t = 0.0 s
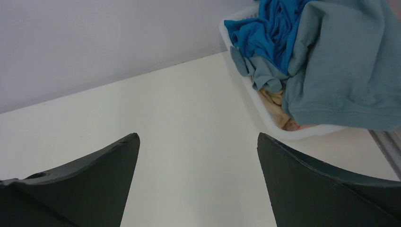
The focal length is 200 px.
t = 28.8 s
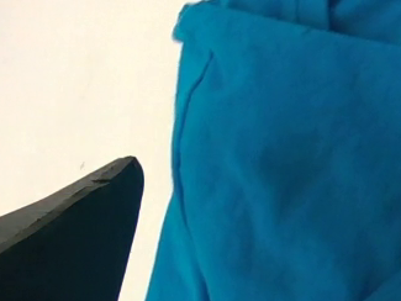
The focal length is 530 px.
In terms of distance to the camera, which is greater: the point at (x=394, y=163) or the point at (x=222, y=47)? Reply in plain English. It's the point at (x=222, y=47).
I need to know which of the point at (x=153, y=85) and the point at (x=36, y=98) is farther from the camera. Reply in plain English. Farther: the point at (x=36, y=98)
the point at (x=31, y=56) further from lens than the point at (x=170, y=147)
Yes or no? Yes.
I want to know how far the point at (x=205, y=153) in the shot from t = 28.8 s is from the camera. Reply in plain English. About 218 millimetres.
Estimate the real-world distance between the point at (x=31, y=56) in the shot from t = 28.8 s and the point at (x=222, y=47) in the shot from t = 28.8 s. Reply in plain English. 220 millimetres
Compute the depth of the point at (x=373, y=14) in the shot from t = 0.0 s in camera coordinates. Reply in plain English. I'd estimate 309 millimetres.
